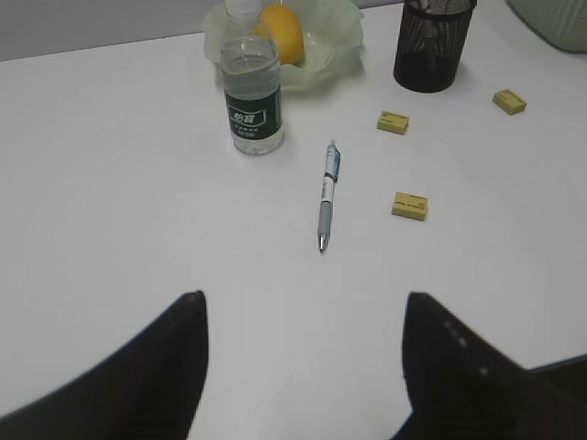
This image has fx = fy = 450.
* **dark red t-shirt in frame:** Nope
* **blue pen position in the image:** (327, 196)
